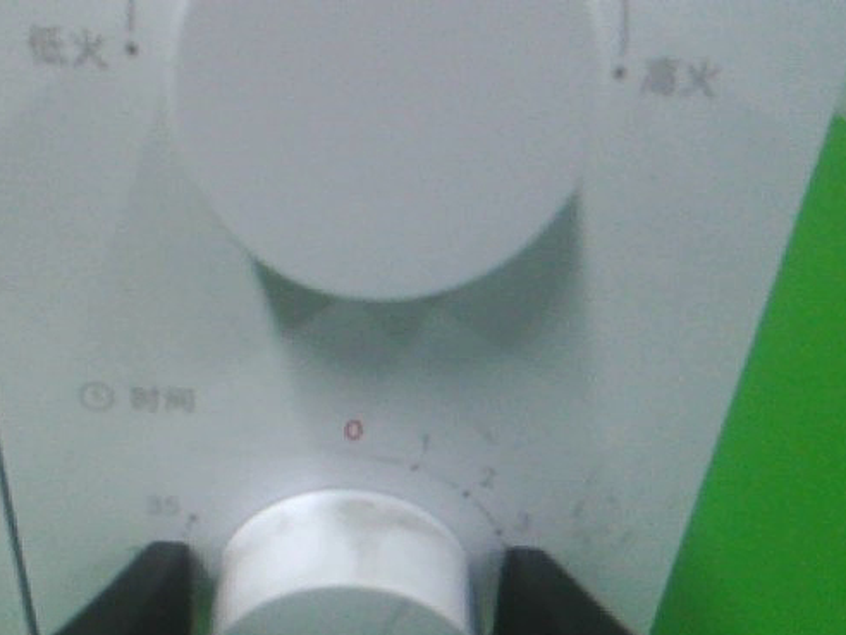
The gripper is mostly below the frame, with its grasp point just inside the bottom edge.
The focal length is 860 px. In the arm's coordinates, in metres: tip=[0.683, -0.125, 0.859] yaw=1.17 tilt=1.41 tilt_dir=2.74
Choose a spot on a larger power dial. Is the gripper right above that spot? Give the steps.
Larger power dial: at (384, 140)
Going straight down, the gripper lands at: (351, 606)
Offset right in the picture ≈ 0.002 m
Offset up in the picture ≈ -0.015 m, ignoring height (the point only appears above the landing spot because of the viewpoint)
Picture right, in the arm's axes = (cos(yaw), sin(yaw)) = (cos(1.17), sin(1.17)) = (0.390, 0.921)
Picture up, in the arm's axes = (-sin(yaw), cos(yaw)) = (-0.921, 0.390)
Move = offset right * picture right + offset up * picture up = 0.002 * (0.390, 0.921) + (-0.015) * (-0.921, 0.390) = (0.015, -0.004) m
Target = tip + move = (0.683, -0.125) + (0.015, -0.004) = (0.698, -0.129) m
Distance to move = sqrt(0.015^2 + (-0.004)^2) = 0.016 m
Lined up (within 0.02 m)? 0.016 < 0.02, so yes
